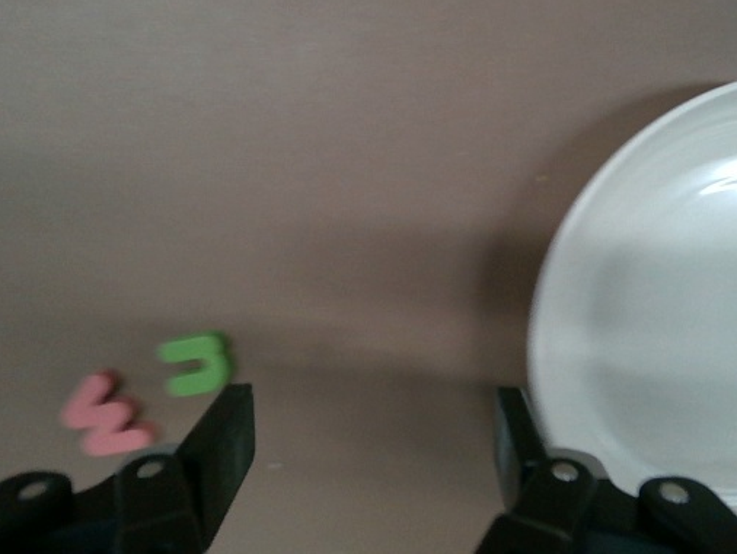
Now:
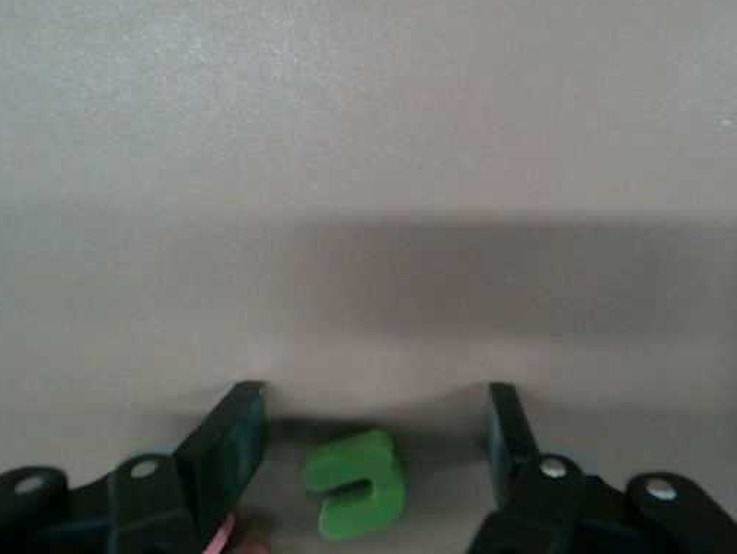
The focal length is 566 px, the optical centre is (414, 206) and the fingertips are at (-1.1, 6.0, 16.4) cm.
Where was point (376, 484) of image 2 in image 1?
[209, 364]
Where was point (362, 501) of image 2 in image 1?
[198, 373]
